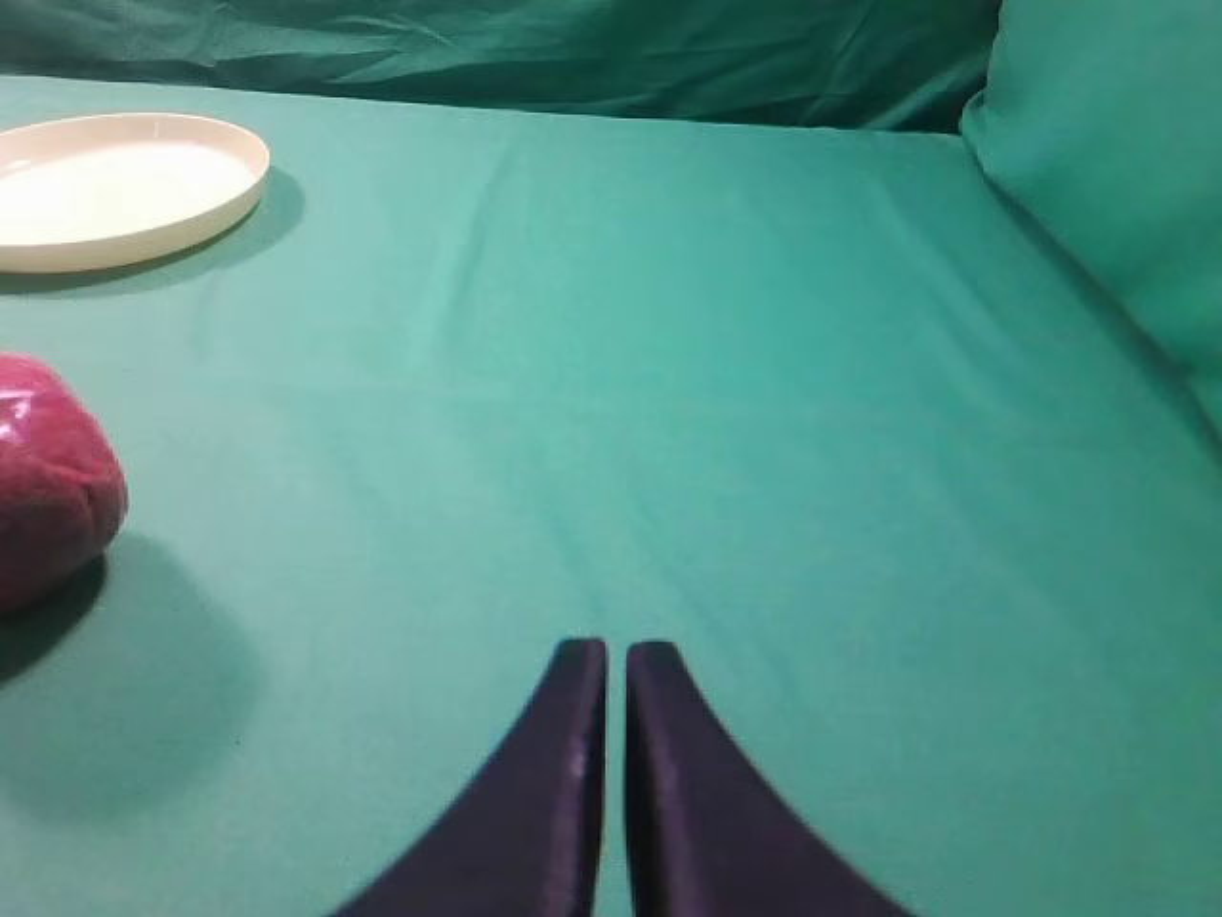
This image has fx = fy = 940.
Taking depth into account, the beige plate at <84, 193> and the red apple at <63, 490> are 33.7 centimeters apart.
